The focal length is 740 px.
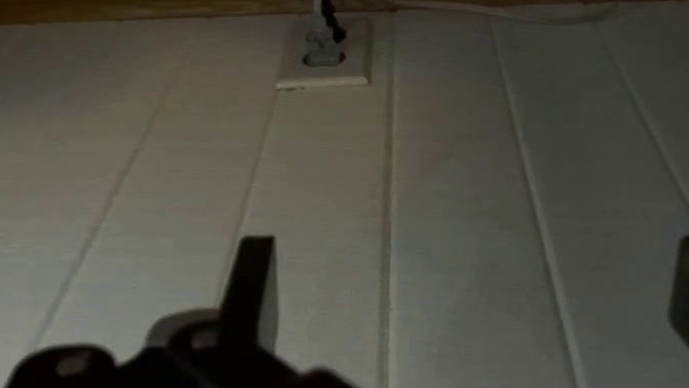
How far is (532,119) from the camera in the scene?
0.48 metres

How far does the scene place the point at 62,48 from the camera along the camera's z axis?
61.1cm

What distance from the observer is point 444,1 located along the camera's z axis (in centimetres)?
62.3

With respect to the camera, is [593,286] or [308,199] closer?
[593,286]

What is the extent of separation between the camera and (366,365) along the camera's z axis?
1.096 feet

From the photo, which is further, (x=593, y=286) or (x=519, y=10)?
(x=519, y=10)

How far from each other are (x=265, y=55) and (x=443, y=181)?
21.1 cm

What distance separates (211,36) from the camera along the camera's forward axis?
2.004 ft

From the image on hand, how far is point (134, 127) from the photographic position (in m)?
0.51

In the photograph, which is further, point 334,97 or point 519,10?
point 519,10

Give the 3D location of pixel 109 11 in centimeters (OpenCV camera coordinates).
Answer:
(-20.8, -16.1, 65.3)

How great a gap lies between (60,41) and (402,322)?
423 millimetres

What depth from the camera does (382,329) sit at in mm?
350

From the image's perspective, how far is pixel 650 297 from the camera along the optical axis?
14.04 inches

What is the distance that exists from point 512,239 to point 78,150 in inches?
11.15

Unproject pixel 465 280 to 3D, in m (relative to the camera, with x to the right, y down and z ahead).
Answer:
(0.060, 0.043, 0.372)

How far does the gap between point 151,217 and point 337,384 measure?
346 mm
